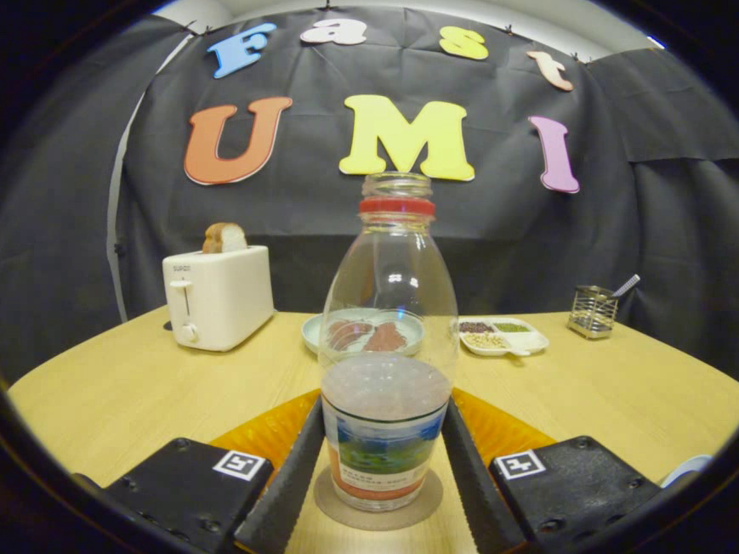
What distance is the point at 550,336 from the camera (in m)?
0.438

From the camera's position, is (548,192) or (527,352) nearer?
(527,352)

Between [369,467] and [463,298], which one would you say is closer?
[369,467]

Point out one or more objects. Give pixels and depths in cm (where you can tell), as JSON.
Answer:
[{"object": "round brownish coaster", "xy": [340, 508]}, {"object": "white toaster", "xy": [218, 297], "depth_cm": 35.6}, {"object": "clear bottle", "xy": [387, 345]}, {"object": "wire holder", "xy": [593, 311]}, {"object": "divided dish", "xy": [506, 336], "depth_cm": 43.2}, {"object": "wooden table", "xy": [110, 396]}]

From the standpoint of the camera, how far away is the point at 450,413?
4.32 inches

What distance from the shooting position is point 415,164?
61.9 cm

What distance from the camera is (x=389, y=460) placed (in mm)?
95

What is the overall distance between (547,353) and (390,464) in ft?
1.307

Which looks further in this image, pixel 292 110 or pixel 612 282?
pixel 612 282

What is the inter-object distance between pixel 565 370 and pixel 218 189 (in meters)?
0.826

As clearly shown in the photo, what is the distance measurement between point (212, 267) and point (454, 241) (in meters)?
0.518

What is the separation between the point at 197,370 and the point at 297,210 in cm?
44.1

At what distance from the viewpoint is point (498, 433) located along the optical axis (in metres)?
0.085

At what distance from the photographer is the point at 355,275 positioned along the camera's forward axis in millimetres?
104

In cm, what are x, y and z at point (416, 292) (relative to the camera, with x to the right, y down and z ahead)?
(1.7, 0.6, 9.8)

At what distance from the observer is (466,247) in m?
0.641

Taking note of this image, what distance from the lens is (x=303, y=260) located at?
24.34 inches

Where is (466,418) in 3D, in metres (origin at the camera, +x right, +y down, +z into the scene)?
(0.042, 0.071, 0.102)
